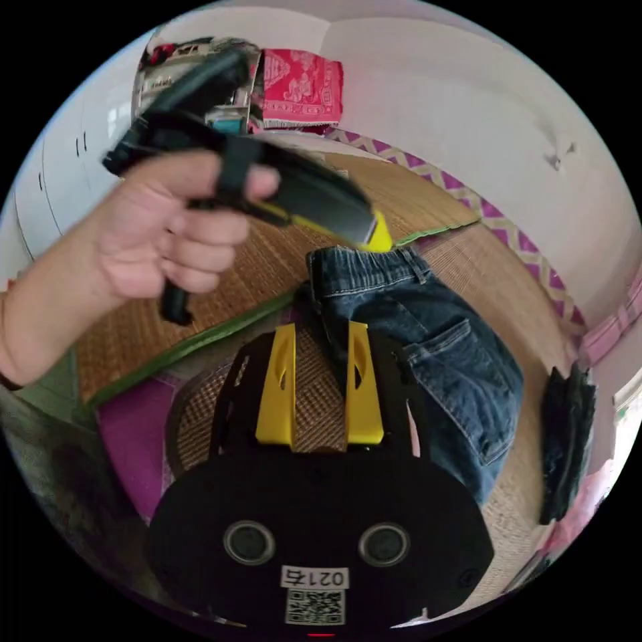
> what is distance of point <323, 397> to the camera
About 0.227m.
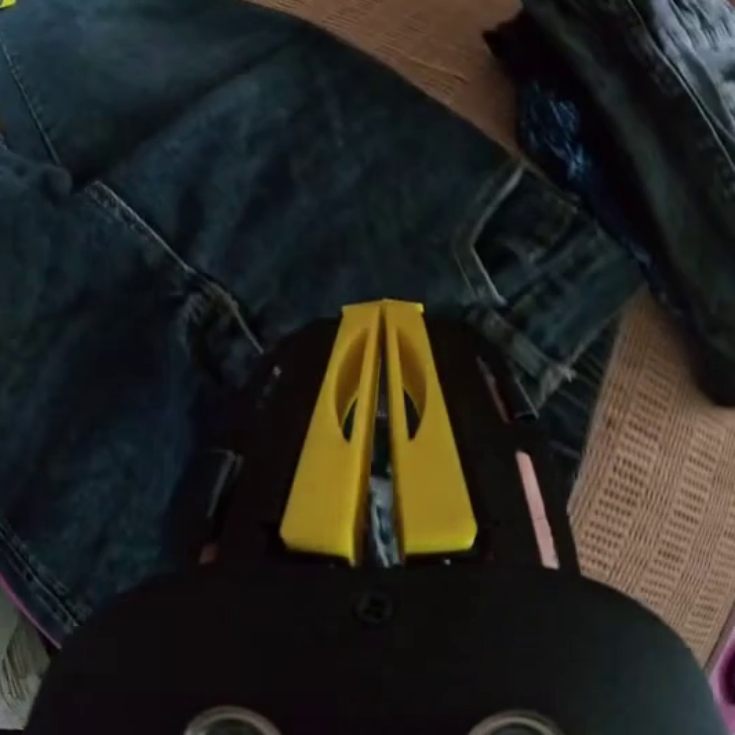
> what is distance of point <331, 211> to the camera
About 0.226m.
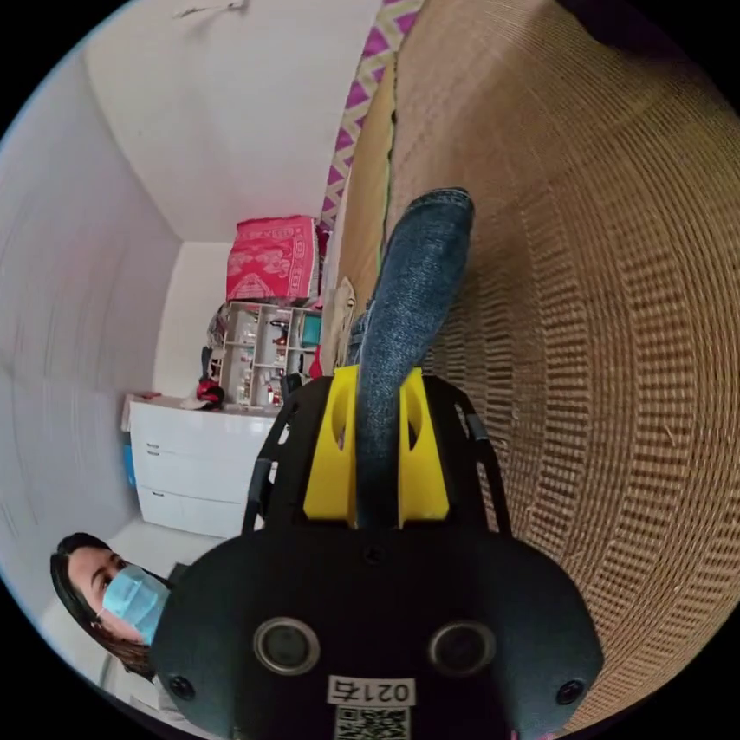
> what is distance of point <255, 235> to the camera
About 2.238m.
